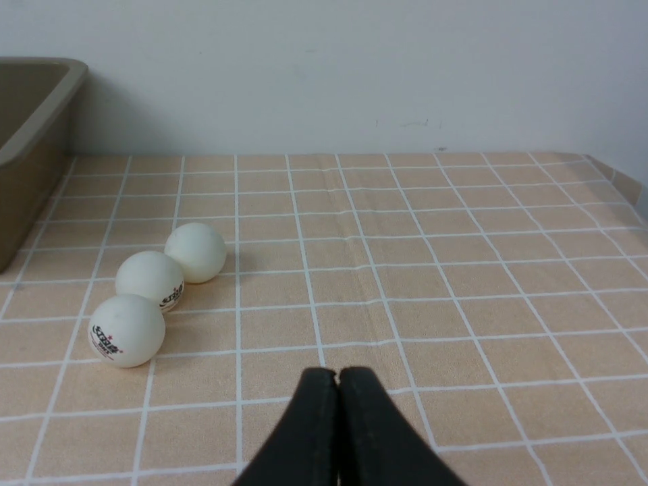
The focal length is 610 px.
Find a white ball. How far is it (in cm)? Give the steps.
Position in the image: (194, 247)
Opposite edges: (180, 226), (215, 275)
Size in the image = √((215 − 180)² + (275 − 226)²) = 60 px
True size ≈ 3.9 cm
Depth = focal length × true size ÷ size in the image = 610 × 3.9 ÷ 60 = 39.6 cm
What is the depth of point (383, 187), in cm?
54.2
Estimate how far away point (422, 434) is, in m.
0.313
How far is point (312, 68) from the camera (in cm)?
55.3
